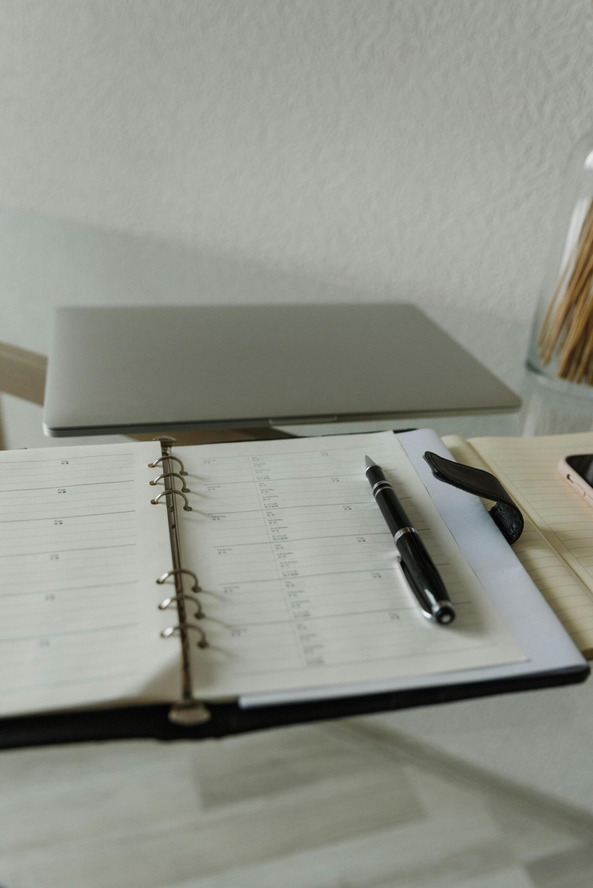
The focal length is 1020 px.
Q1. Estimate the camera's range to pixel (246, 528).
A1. approximately 20.3 in

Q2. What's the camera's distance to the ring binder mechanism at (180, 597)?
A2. approximately 18.1 in

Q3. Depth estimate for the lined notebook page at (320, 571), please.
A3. approximately 19.3 in

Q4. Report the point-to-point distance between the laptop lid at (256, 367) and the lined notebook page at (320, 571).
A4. approximately 9.8 in

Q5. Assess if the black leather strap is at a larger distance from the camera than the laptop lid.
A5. no

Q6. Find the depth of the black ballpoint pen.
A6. approximately 19.3 in

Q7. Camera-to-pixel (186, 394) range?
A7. approximately 25.9 in

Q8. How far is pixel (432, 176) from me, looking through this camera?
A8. approximately 37.3 in

